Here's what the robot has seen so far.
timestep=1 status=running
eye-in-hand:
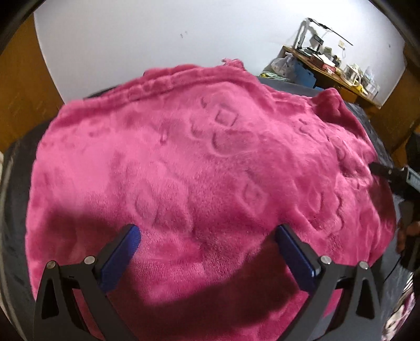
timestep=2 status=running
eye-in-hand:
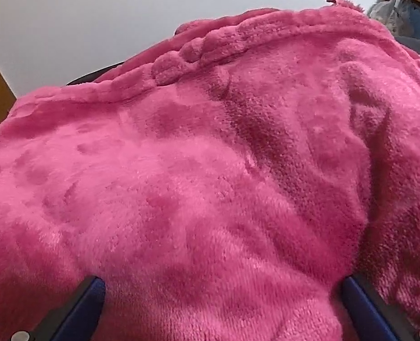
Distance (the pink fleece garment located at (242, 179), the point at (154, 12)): 1353 mm
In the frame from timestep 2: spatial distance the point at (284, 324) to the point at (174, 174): 77 mm
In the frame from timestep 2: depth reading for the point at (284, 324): 84 mm
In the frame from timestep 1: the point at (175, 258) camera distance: 97 mm
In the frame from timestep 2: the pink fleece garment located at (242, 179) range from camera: 119 mm
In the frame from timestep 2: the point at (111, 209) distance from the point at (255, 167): 66 mm
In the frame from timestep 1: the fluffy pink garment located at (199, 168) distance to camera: 125 mm
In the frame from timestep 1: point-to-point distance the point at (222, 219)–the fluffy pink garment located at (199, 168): 44 mm
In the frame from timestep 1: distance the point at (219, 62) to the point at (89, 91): 1249 mm
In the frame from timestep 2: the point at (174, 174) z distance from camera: 123 mm
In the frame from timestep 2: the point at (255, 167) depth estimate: 123 mm
